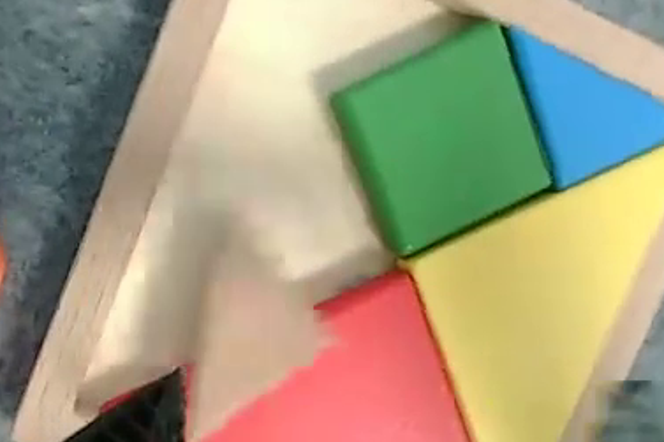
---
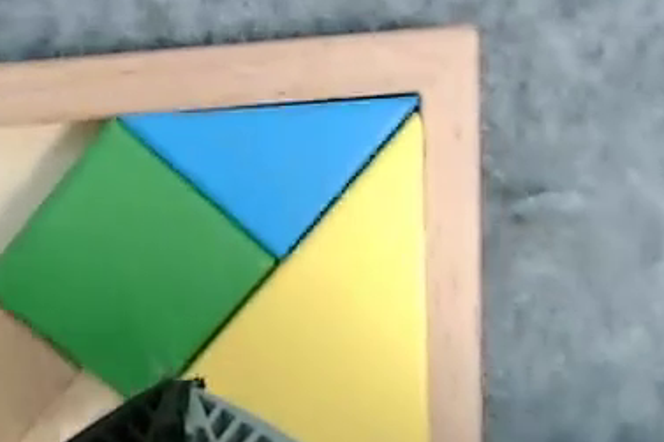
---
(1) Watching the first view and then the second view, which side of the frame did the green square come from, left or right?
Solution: right
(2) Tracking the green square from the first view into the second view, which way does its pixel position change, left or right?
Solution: left
